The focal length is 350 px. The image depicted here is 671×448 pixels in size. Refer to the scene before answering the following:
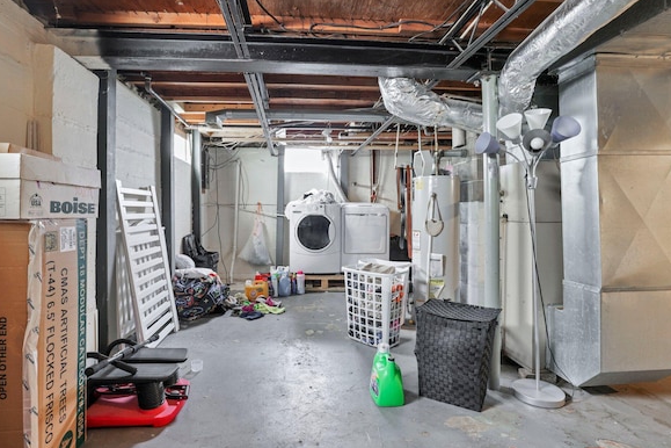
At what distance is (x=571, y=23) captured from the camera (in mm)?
1534

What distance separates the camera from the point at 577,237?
2.08m

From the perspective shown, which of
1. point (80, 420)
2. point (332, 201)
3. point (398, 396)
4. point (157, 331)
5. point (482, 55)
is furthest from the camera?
point (332, 201)

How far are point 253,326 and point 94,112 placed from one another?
213 cm

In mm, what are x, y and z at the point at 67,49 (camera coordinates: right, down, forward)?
(-1614, -1051, 2000)

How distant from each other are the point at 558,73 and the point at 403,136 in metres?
2.59

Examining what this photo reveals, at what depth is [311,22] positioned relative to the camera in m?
2.00

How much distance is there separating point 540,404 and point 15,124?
3.15 m

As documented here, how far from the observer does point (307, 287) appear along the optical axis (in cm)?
468

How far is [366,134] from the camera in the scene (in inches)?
180

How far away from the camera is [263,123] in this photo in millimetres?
3603

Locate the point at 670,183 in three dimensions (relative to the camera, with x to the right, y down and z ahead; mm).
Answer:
(1854, -224, 1984)

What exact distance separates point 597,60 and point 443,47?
2.77 ft

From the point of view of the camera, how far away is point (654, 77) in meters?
1.97

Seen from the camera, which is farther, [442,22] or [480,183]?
[480,183]

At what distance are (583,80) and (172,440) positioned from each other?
9.48 ft

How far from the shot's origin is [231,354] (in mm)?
2583

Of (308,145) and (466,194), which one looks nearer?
(466,194)

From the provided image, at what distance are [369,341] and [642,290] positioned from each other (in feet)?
5.71

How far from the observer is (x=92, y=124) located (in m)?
2.20

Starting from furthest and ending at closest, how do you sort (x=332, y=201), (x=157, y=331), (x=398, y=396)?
1. (x=332, y=201)
2. (x=157, y=331)
3. (x=398, y=396)

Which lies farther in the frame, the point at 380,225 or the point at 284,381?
the point at 380,225

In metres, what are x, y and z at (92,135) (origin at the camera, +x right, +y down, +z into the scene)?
(-1.60, -0.58, 2.20)
